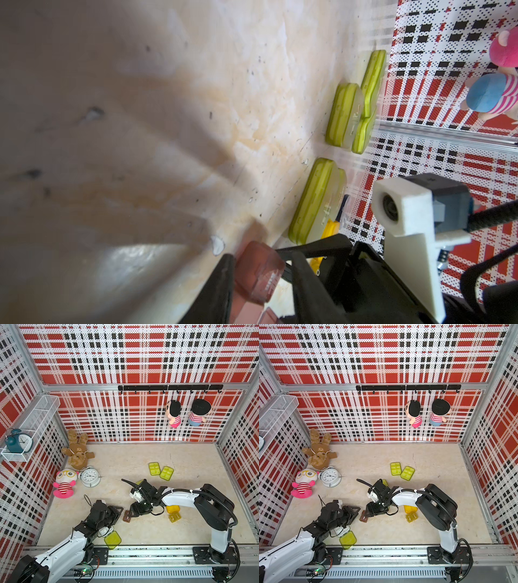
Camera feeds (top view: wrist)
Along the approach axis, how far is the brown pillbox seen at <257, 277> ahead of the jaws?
8 millimeters
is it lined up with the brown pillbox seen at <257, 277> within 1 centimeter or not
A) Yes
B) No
B
